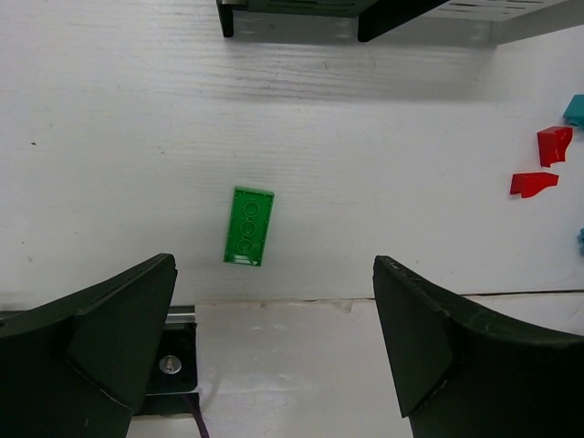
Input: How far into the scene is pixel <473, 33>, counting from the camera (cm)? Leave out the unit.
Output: 27.8
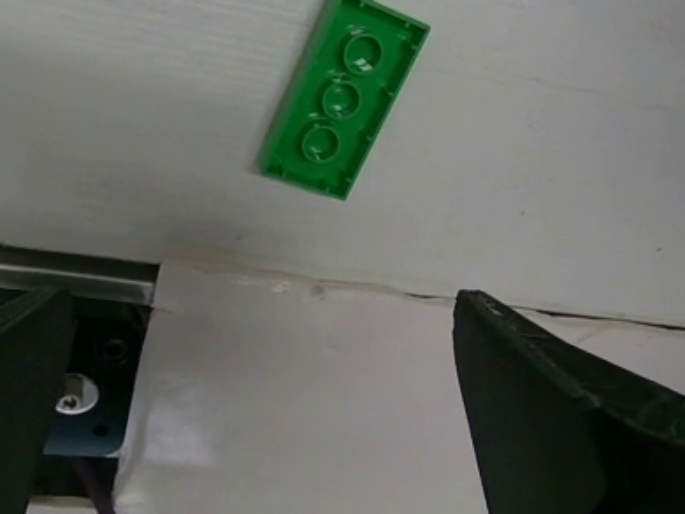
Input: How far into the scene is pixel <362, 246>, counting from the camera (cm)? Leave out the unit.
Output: 26.4
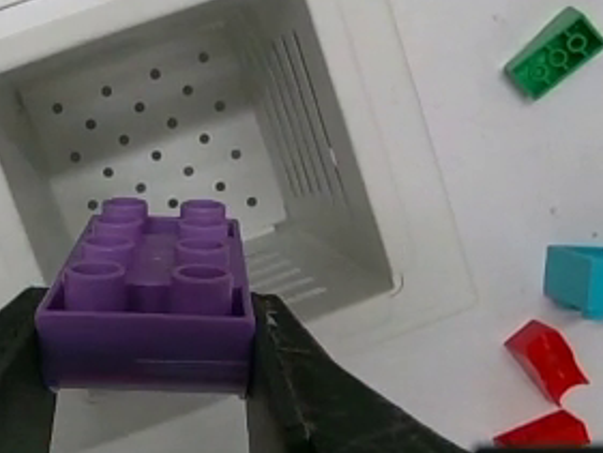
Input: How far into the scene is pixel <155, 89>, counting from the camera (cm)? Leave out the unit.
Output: 28.3
